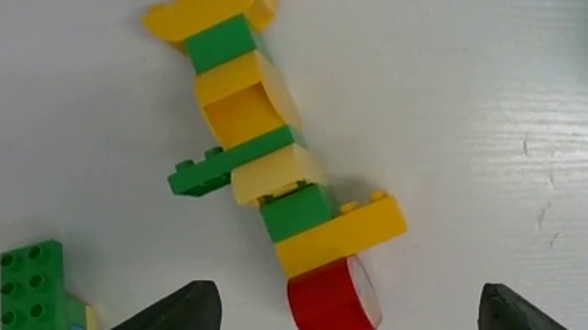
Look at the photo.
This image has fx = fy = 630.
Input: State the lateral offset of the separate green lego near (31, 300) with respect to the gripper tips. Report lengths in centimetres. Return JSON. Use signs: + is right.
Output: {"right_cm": -17.2}
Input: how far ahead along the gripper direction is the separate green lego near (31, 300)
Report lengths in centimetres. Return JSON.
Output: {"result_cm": 9.4}
